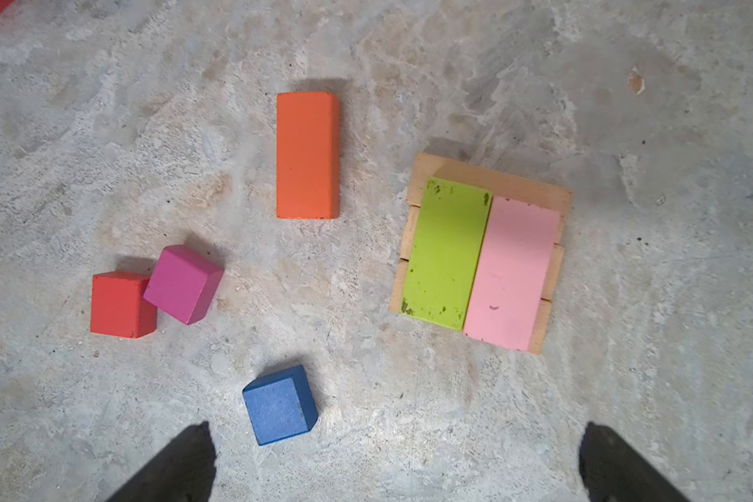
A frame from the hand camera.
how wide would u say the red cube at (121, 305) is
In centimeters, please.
3.4 centimeters
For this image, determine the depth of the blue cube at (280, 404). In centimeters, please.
21.1 centimeters
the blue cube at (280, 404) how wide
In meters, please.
0.034 meters
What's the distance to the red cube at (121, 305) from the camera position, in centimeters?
22.3 centimeters
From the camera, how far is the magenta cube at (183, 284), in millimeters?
217 millimeters
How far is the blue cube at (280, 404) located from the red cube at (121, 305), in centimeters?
10.2 centimeters
